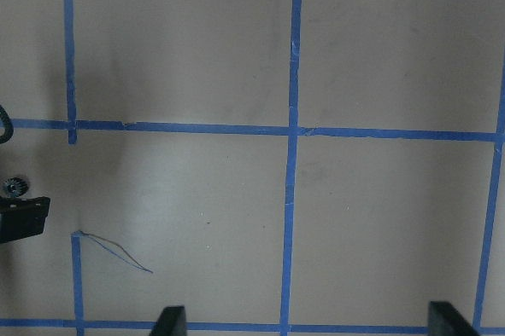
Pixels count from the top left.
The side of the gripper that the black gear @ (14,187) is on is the left.
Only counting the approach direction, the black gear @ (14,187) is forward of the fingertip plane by 29.0 cm.
